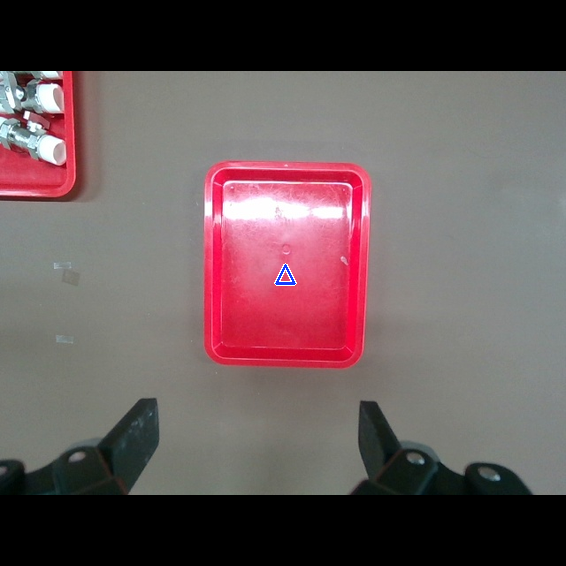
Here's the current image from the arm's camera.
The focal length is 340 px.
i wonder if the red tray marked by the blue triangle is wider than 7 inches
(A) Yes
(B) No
A

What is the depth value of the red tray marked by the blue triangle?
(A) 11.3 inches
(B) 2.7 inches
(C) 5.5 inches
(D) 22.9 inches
D

